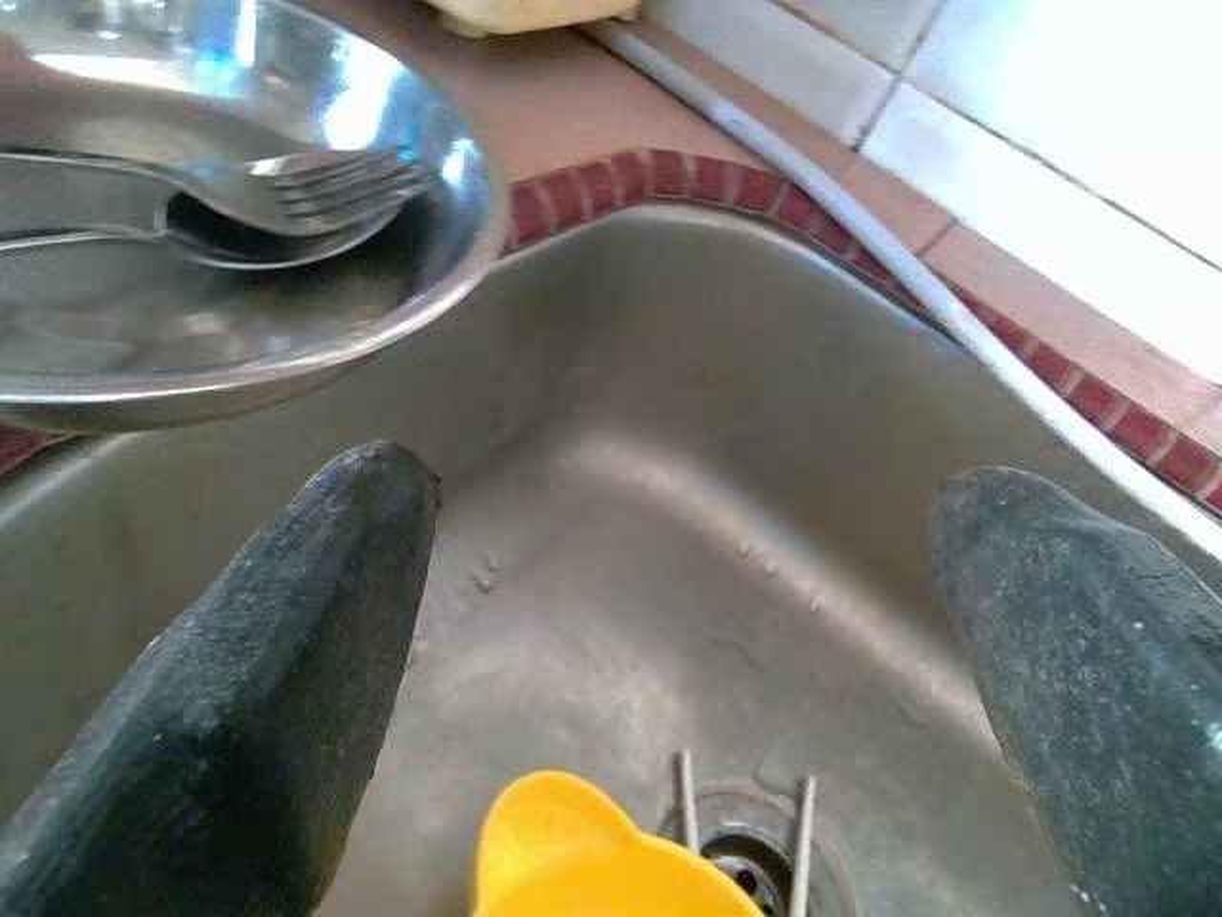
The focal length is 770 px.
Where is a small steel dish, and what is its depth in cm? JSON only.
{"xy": [121, 335], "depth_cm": 16.2}
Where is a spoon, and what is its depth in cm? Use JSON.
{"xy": [188, 228], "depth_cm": 17.4}
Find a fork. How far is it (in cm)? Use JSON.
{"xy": [316, 191], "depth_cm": 19.2}
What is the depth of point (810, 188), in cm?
31.8
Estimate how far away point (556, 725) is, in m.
0.307
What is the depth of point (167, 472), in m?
0.181
